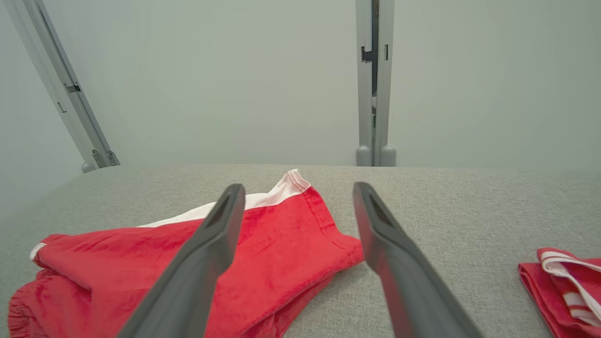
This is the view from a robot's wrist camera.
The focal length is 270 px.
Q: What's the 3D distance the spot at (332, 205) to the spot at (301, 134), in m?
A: Approximately 0.508 metres
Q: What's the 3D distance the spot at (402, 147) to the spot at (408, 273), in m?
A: Approximately 0.746 metres
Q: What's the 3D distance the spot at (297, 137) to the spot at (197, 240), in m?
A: Approximately 0.765 metres
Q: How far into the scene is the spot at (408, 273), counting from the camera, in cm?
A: Approximately 7.0 centimetres
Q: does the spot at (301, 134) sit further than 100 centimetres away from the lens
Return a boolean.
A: False
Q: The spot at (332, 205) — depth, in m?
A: Approximately 0.344 metres
